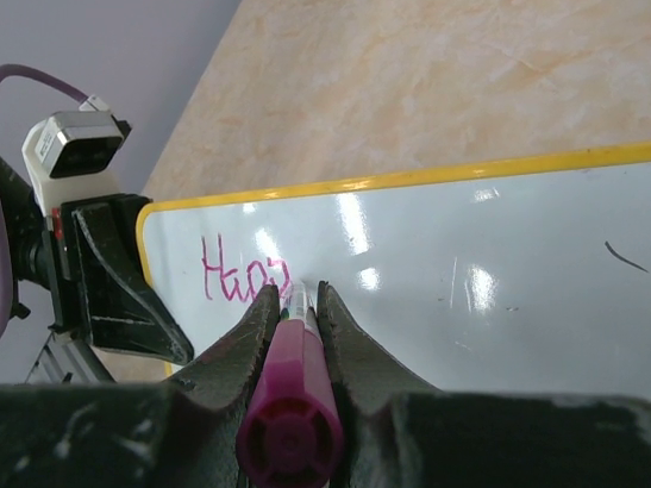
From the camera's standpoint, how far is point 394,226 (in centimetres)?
18.4

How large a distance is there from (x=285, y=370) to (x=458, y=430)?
0.145 feet

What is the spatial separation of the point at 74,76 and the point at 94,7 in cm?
10.9

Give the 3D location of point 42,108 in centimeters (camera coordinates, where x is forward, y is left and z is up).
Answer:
(67.2, 42.2, 20.1)

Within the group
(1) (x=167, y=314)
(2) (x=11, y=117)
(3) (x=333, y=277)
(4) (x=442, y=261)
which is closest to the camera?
(4) (x=442, y=261)

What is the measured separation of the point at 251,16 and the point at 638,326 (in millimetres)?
744

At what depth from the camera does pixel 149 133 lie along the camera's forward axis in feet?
2.581

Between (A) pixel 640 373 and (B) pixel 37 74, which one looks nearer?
(A) pixel 640 373

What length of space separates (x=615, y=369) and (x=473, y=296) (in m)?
0.048

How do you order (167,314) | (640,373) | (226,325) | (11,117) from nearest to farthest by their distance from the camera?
(640,373), (226,325), (167,314), (11,117)

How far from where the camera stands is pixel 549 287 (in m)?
0.151

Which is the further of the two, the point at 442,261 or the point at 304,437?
the point at 442,261

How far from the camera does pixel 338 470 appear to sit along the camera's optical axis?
70 millimetres

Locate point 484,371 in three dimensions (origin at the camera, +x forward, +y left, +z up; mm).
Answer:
(172, -58, -47)

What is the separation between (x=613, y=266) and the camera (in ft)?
0.453

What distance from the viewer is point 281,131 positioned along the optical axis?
0.563 meters

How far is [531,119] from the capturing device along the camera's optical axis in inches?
14.12

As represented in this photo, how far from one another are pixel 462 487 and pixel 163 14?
866mm

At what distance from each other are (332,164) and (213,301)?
9.94 inches

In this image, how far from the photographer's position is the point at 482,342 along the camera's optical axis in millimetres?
170

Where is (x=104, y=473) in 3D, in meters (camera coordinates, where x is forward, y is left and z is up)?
(0.035, 0.017, -0.017)

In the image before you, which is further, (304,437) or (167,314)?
(167,314)

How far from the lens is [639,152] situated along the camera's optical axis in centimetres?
12.9
